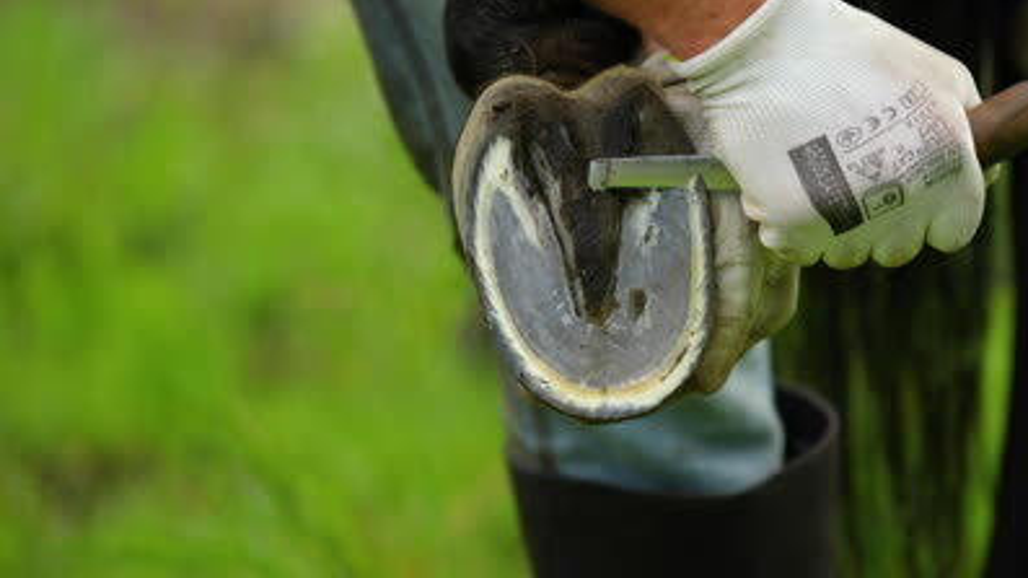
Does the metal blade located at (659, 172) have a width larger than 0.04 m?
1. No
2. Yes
1
